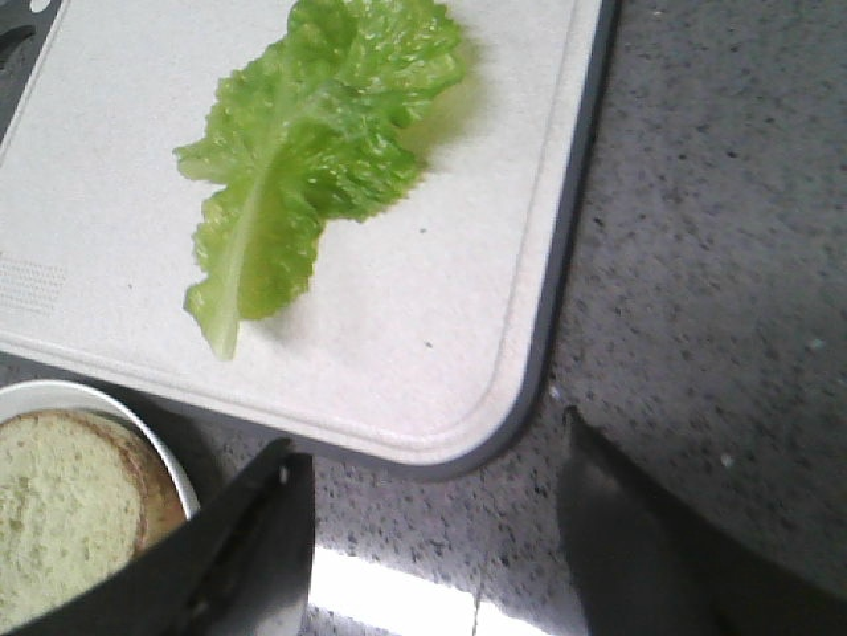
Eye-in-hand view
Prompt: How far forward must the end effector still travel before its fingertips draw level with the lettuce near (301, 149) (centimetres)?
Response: roughly 17.0 centimetres

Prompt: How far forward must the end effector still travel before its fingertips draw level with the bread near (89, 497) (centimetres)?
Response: roughly 10.2 centimetres

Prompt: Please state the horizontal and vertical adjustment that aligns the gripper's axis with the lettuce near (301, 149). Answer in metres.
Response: 0.052 metres to the left, 0.036 metres up

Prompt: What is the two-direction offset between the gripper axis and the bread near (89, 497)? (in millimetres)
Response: 124 millimetres to the left, 80 millimetres down

